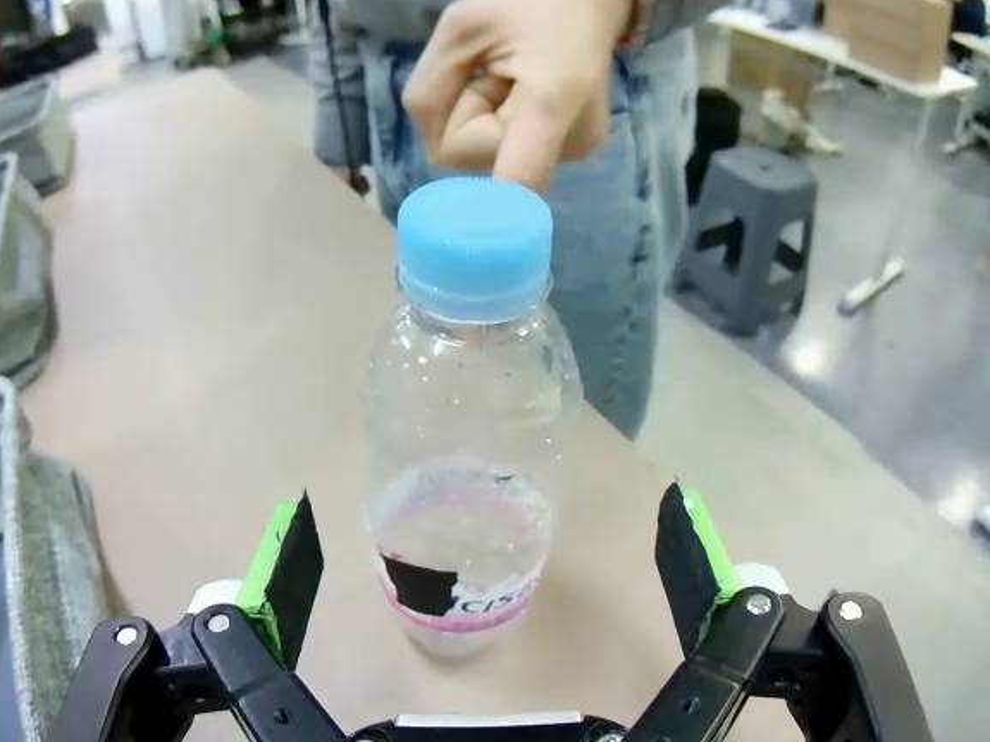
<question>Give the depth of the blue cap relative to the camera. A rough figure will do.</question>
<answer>11 cm.</answer>
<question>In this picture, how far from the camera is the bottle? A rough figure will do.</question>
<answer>13 cm.</answer>
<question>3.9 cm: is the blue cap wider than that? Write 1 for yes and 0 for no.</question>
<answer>0</answer>
